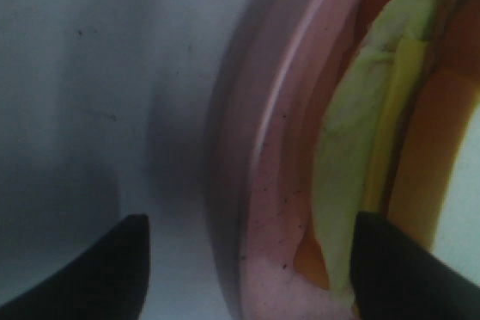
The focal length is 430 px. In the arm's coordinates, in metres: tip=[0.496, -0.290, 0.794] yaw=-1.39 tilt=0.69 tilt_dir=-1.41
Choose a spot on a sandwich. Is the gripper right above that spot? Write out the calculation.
Sandwich: at (423, 158)
Where the gripper would land: (238, 234)
Offset right in the image ~ 0.066 m
Offset up in the image ~ 0.011 m
Image right, in the arm's axes = (cos(yaw), sin(yaw)) = (cos(-1.39), sin(-1.39)) = (0.180, -0.984)
Image up, in the arm's axes = (-sin(yaw), cos(yaw)) = (0.984, 0.180)
Move = offset right * image right + offset up * image up = 0.066 * (0.180, -0.984) + 0.011 * (0.984, 0.180) = (0.023, -0.063) m
New position = tip + move = (0.496, -0.290) + (0.023, -0.063) = (0.519, -0.353) m
Distance to move = sqrt(0.023**2 + (-0.063)**2) = 0.067 m
Lined up (within 0.02 m)? 0.067 >= 0.02, so no
